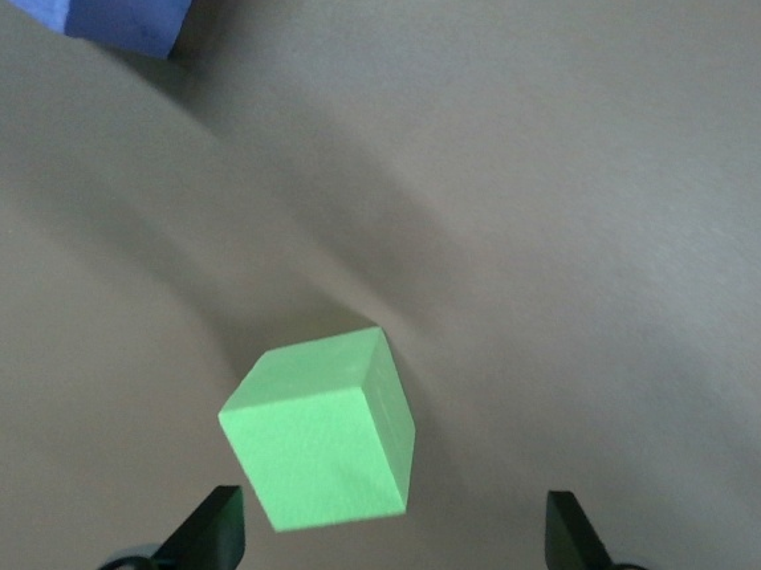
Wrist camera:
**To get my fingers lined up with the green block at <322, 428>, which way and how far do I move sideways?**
left by 28 mm

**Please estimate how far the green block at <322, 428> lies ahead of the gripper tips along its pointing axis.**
approx. 25 mm

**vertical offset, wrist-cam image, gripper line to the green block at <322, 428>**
up by 21 mm

